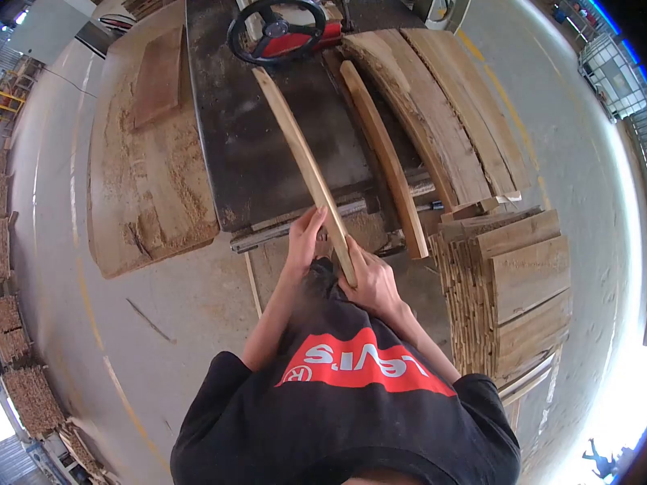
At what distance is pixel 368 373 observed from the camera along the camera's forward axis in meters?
0.238

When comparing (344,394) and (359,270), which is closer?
(344,394)

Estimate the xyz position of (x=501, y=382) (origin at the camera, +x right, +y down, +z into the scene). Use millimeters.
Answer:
(814, 603, 763)

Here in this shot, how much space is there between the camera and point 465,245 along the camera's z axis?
88.2 centimetres

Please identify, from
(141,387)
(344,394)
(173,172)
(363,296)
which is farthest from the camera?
(141,387)

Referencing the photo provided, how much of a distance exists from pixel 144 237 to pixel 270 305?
489 mm

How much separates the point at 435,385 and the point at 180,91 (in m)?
0.977

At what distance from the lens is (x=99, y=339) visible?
4.491 ft

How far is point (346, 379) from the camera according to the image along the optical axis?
0.231 metres

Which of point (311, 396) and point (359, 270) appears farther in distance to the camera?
point (359, 270)

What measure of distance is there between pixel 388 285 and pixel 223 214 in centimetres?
43.7

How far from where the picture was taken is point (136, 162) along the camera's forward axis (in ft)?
2.034

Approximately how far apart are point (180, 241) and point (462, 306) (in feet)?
3.741

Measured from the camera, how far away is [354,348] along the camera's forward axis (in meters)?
0.298

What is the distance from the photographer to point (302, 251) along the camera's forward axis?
1.441 feet

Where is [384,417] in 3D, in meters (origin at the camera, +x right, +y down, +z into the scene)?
(0.059, 0.156, 0.179)

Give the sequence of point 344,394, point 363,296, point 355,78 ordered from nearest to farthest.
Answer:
point 344,394 → point 363,296 → point 355,78

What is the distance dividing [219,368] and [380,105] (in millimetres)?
721

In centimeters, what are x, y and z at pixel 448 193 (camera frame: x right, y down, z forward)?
(27.8, -11.0, 49.7)

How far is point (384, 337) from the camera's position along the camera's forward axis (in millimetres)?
355

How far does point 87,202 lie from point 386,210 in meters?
1.092

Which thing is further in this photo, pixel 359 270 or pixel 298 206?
pixel 298 206

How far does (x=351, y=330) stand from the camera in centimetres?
34.0
